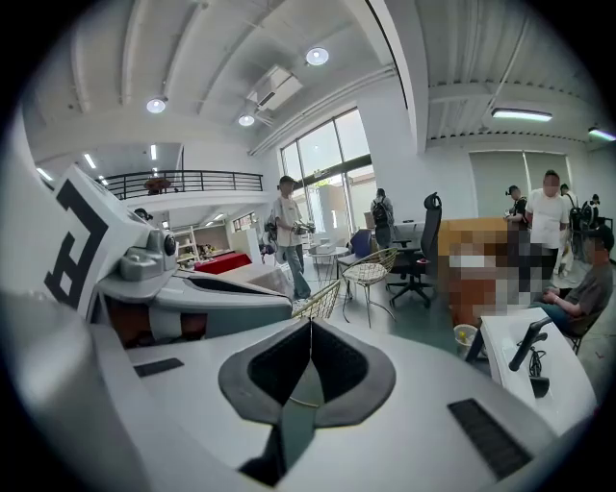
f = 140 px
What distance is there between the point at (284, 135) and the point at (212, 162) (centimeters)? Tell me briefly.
The point at (212, 162) lies at a distance from the point at (284, 135) of about 282.1 centimeters.
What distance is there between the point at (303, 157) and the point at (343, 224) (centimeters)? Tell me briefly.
The point at (343, 224) lies at a distance from the point at (303, 157) of about 314.4 centimeters.
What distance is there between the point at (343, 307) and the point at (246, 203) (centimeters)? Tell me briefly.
The point at (246, 203) lies at a distance from the point at (343, 307) of about 482.3 centimeters.
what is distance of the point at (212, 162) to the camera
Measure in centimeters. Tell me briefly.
The camera is separated from the point at (212, 162) by 407.1 centimeters.
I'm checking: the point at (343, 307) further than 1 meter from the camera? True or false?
True.
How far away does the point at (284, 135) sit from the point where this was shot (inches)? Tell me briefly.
Measured from the camera, the point at (284, 135) is 183.2 inches away.
